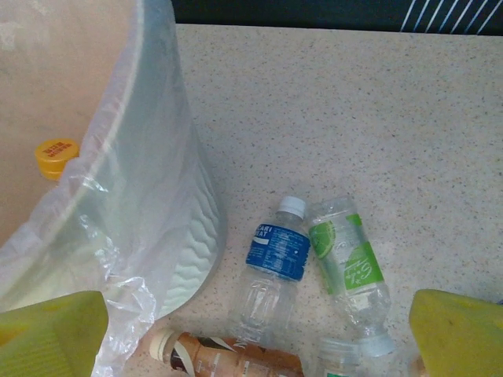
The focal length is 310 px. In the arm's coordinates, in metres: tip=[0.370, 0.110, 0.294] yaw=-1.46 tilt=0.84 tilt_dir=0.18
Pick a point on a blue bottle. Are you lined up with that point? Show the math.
Blue bottle: pixel (271, 271)
Where the gripper would land if lowered vertically: (274, 310)
Offset right in the picture ≈ -0.002 m
Offset up in the picture ≈ 0.037 m
Picture right, in the arm's axes = (cos(yaw), sin(yaw)) = (cos(-1.46), sin(-1.46)) = (0.111, -0.994)
Picture up, in the arm's axes = (-sin(yaw), cos(yaw)) = (0.994, 0.111)
Move = offset right × picture right + offset up × picture up = -0.002 × (0.111, -0.994) + 0.037 × (0.994, 0.111) = (0.037, 0.006) m
Target = tip + move = (0.370, 0.110) + (0.037, 0.006) = (0.407, 0.116) m
Distance to move = √(0.037² + 0.006²) = 0.037 m
Lined up (within 0.02 m)? 0.037 ≥ 0.02, so no
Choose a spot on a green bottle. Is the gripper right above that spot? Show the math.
Green bottle: pixel (350, 263)
Where the gripper would land if lowered vertically: (274, 310)
Offset right in the picture ≈ 0.077 m
Offset up in the picture ≈ 0.044 m
Picture right, in the arm's axes = (cos(yaw), sin(yaw)) = (cos(-1.46), sin(-1.46)) = (0.111, -0.994)
Picture up, in the arm's axes = (-sin(yaw), cos(yaw)) = (0.994, 0.111)
Move = offset right × picture right + offset up × picture up = 0.077 × (0.111, -0.994) + 0.044 × (0.994, 0.111) = (0.052, -0.072) m
Target = tip + move = (0.370, 0.110) + (0.052, -0.072) = (0.422, 0.038) m
Distance to move = √(0.052² + (-0.072)²) = 0.089 m
Lined up (within 0.02 m)? 0.089 ≥ 0.02, so no
